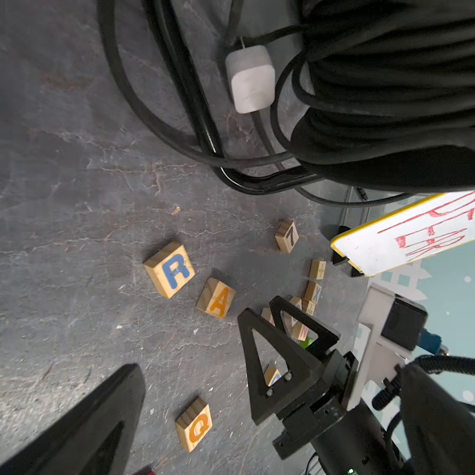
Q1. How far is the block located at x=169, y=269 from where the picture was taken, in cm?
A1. About 20.3 centimeters from the camera.

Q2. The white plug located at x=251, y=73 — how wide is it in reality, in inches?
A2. Best guess: 1.5 inches.

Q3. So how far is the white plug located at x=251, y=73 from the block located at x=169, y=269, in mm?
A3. Somewhere around 157 millimeters.

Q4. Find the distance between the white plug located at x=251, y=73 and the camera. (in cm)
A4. Roughly 20.8 centimeters from the viewpoint.

